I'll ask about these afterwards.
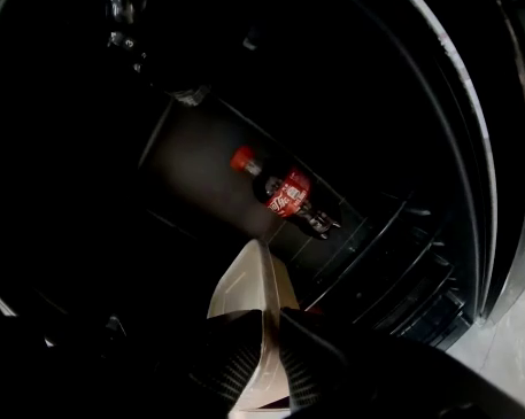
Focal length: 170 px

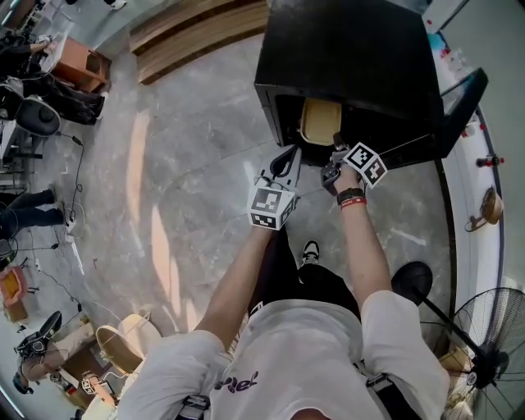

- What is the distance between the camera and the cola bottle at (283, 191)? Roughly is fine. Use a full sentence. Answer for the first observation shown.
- Along the camera's viewing axis, the cola bottle at (283, 191) is 20 centimetres out.
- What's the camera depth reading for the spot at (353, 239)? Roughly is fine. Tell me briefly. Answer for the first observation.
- The depth of the spot at (353, 239) is 43 centimetres.
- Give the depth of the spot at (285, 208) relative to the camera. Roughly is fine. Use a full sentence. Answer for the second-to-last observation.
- The camera sees the spot at (285, 208) at a depth of 20 centimetres.
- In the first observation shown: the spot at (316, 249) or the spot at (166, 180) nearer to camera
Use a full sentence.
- Comparing how far the spot at (316, 249) and the spot at (166, 180) are from the camera, the nearer is the spot at (166, 180).
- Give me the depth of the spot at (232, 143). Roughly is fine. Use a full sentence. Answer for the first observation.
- The spot at (232, 143) has a depth from the camera of 35 centimetres.
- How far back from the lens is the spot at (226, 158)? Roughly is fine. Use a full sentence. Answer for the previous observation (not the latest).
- The camera sees the spot at (226, 158) at a depth of 36 centimetres.
